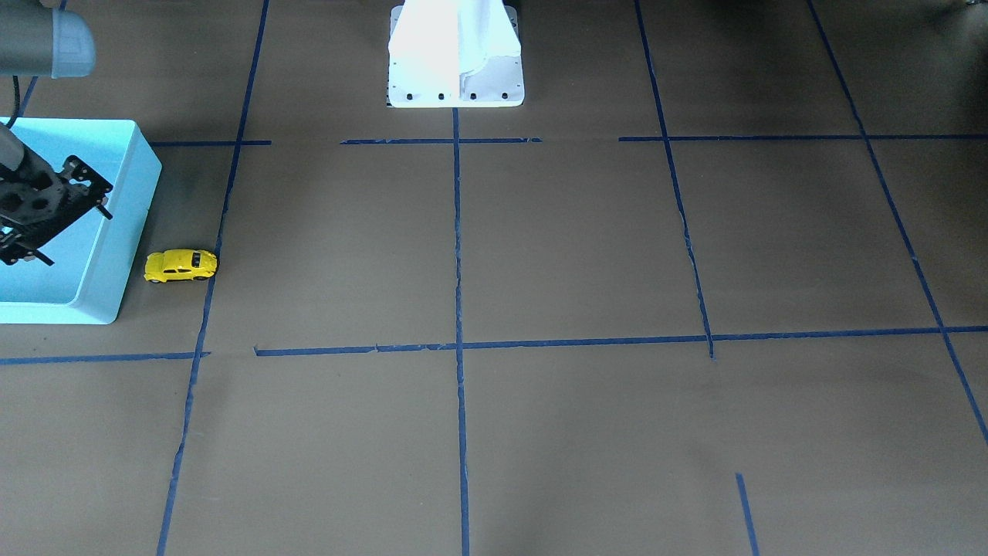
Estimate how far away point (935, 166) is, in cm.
102.3
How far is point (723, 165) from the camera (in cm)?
100.7
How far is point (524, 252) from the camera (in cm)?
90.6
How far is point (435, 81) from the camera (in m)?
1.030
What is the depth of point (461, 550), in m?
0.720
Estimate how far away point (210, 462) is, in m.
0.751
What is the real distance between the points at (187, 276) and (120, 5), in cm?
68.1
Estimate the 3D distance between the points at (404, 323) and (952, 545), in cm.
84.8
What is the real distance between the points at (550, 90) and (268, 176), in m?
0.560
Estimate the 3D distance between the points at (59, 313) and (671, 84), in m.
1.125
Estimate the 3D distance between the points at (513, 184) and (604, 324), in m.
0.302
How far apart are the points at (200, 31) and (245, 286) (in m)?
0.588
